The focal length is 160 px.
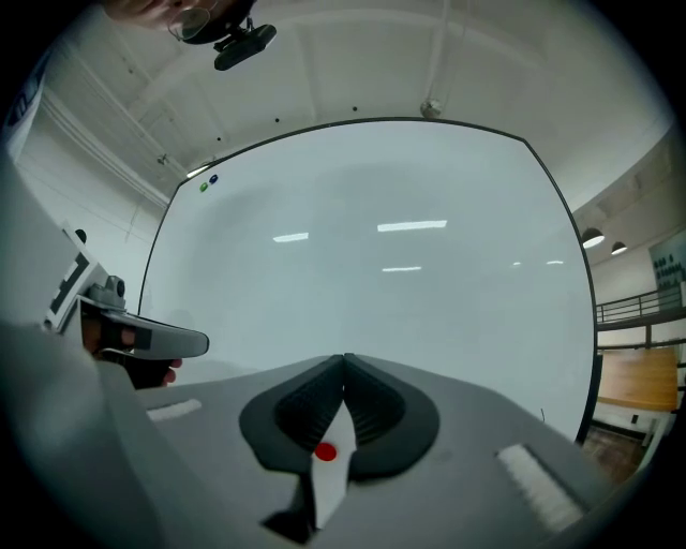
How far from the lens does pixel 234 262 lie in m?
0.25

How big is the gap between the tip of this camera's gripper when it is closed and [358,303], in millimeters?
96

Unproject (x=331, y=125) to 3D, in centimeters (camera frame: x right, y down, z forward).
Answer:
(-2.7, -35.2, 30.7)

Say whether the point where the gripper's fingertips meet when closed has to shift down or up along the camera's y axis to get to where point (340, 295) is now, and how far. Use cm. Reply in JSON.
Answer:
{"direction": "up", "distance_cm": 2.5}

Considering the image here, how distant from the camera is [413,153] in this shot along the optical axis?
0.25m

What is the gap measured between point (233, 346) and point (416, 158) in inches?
17.46

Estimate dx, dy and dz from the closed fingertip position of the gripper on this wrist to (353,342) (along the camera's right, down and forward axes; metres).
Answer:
(0.019, 0.030, 0.079)

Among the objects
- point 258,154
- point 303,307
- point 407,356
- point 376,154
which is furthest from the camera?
point 258,154

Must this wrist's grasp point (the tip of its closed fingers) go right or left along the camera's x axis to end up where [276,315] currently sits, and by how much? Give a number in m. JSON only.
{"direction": "left", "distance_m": 0.086}

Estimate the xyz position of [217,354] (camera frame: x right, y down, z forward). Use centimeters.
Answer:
(-20.5, 13.2, 20.8)

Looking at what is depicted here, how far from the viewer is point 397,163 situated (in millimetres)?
247

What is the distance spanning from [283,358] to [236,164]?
469mm

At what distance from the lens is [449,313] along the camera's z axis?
0.573 ft

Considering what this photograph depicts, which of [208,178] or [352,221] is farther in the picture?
[208,178]

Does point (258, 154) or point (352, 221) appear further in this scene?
point (258, 154)

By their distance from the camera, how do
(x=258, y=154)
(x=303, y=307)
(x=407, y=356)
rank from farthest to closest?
(x=258, y=154)
(x=303, y=307)
(x=407, y=356)

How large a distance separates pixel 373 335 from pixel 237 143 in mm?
2842

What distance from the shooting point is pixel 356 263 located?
21.1 centimetres

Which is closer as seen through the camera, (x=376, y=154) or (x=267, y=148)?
(x=376, y=154)

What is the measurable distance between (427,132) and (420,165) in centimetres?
12.6

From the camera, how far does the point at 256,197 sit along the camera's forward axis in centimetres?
27.9

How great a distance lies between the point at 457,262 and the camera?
0.19m

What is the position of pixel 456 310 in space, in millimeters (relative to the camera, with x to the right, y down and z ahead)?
(139, 46, 174)

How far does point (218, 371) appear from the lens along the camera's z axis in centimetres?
20.0

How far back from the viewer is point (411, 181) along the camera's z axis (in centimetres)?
23.2

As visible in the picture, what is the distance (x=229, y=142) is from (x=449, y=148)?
110.19 inches

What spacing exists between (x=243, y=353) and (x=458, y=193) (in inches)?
16.27
